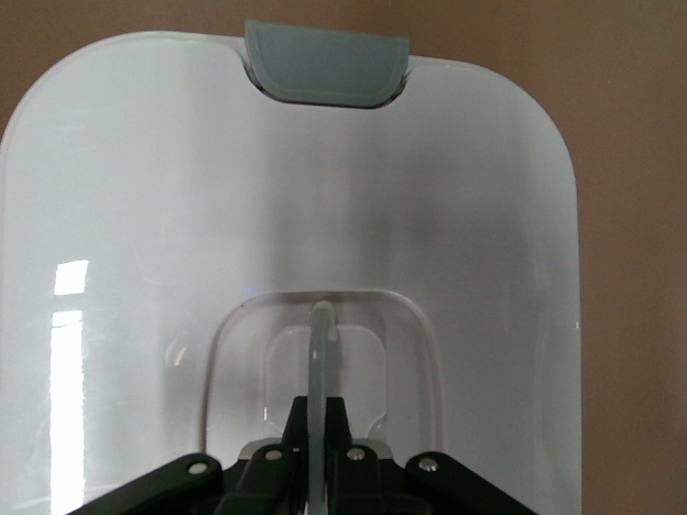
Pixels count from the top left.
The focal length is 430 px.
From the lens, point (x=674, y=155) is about 0.378 m away.
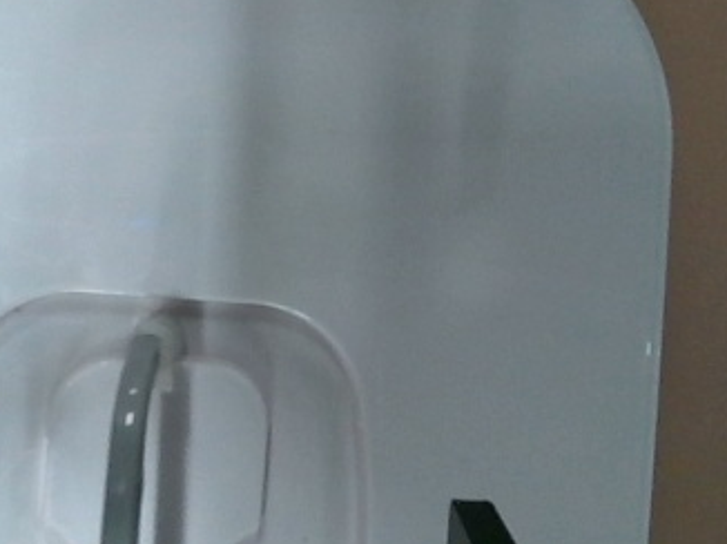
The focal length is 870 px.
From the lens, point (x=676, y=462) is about 0.394 m away.
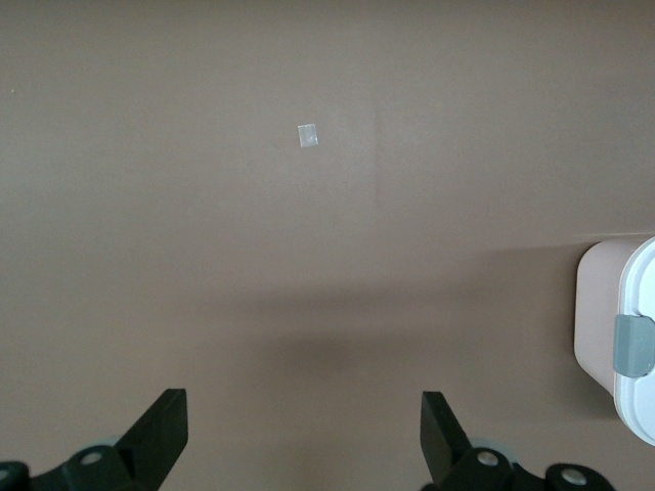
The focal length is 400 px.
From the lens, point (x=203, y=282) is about 0.574 m away.
